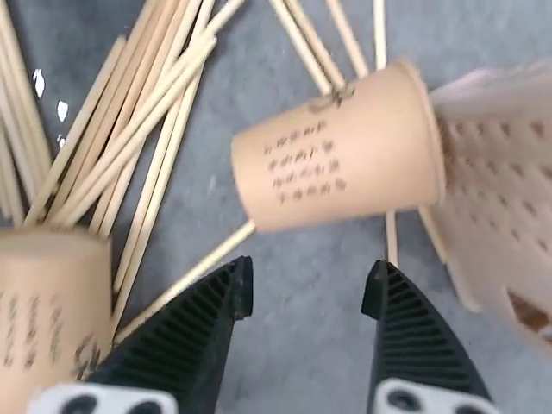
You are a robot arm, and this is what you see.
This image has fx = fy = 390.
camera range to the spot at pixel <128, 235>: 0.230 m
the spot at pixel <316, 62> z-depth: 0.222 m
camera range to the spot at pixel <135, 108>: 0.216 m
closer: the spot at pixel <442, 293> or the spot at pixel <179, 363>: the spot at pixel <179, 363>
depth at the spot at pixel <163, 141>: 0.219 m
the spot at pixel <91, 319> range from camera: 0.187 m
